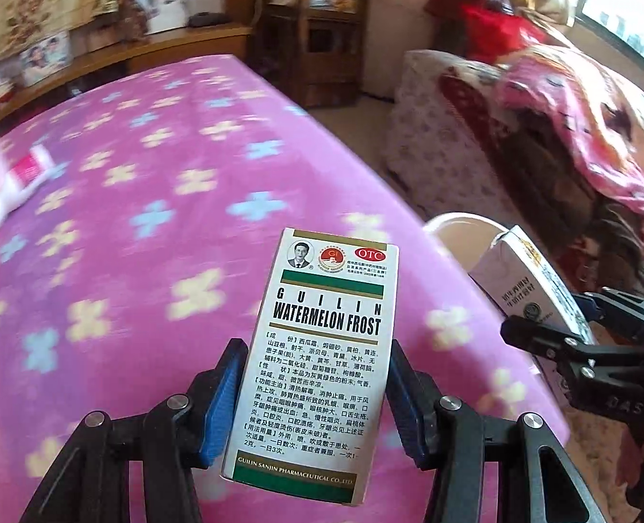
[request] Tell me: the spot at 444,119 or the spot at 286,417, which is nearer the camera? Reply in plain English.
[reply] I'd say the spot at 286,417.
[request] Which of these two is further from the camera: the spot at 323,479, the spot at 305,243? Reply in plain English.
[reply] The spot at 305,243 is farther.
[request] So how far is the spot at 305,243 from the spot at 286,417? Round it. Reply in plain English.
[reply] They're about 7 centimetres apart.
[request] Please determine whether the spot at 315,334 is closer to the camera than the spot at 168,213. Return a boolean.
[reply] true
